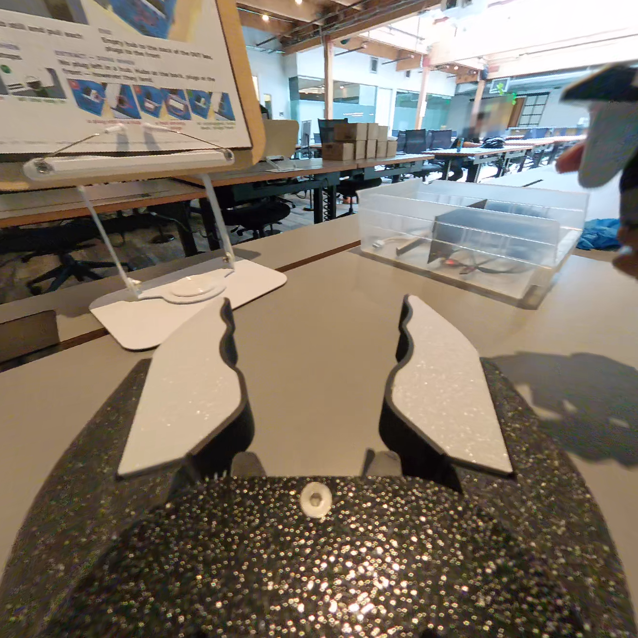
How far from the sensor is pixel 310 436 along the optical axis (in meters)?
0.20

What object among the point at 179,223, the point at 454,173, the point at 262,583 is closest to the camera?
the point at 262,583

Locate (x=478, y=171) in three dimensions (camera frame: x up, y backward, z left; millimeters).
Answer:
(2202, -3991, -2376)

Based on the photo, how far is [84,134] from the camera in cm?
28.0

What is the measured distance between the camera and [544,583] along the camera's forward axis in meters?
0.04

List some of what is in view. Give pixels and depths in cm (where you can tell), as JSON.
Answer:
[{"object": "blue glove", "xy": [600, 235], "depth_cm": 49.9}, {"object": "grey table", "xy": [321, 345], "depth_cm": 27.9}, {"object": "white document stand", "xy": [193, 293], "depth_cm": 35.4}, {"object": "black divider", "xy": [493, 224], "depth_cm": 32.8}, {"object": "white cable", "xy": [390, 242]}, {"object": "instruction sheet", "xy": [121, 68], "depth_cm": 28.9}]

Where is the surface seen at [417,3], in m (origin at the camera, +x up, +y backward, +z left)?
(5.719, -4.857, -1.794)

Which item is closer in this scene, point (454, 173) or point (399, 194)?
point (399, 194)

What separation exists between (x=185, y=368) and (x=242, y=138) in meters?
0.40

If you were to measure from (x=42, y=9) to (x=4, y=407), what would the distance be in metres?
0.36

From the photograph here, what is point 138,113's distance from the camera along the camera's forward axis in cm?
30.4

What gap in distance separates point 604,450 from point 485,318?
161 mm

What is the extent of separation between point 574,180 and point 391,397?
1.71m

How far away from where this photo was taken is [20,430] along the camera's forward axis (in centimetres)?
20.2

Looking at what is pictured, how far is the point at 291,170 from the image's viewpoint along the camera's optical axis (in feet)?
5.76

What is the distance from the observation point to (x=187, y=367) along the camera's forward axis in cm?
8.3

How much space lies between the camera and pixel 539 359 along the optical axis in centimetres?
25.7

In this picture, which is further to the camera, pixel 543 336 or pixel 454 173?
pixel 454 173
